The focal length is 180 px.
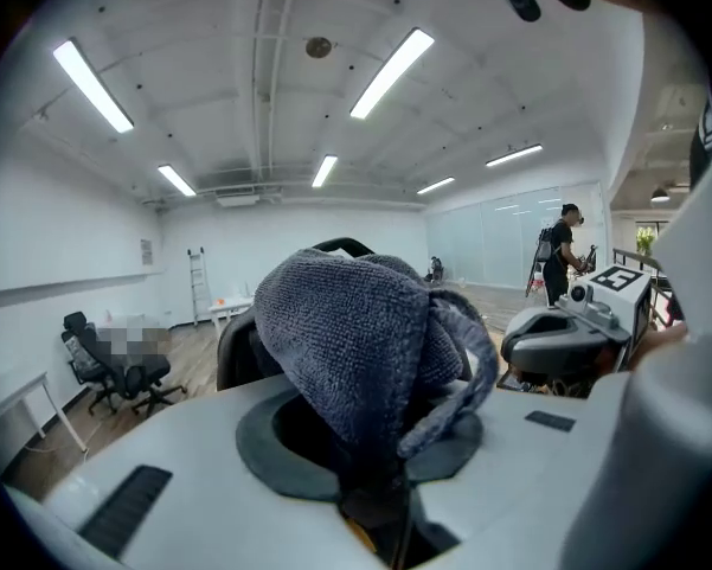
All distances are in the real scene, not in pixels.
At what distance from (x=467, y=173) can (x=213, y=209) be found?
6.952 meters

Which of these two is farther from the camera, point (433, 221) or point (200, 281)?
point (433, 221)

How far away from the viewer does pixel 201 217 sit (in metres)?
3.458

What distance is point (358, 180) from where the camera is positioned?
4.660 metres

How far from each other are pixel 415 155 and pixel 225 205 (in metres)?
4.939

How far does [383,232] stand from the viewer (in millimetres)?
5411

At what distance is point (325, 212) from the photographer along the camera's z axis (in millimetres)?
4715

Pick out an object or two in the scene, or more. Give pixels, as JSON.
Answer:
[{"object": "backpack", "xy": [237, 344]}, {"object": "cloth", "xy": [356, 344]}]

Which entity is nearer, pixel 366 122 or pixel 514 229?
pixel 366 122

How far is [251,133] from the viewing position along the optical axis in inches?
80.47

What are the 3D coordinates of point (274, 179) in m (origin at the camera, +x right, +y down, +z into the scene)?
(-1.995, -2.563, 3.742)

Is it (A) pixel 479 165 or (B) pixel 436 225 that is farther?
(B) pixel 436 225

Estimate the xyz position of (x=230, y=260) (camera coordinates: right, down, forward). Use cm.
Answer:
(-311.0, -59.8, 388.1)

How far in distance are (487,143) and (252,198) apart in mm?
5868

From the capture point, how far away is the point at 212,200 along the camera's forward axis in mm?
3516

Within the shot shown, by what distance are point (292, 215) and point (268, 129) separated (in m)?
2.284

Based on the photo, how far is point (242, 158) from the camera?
2.750 metres

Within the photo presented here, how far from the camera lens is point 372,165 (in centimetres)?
430.1
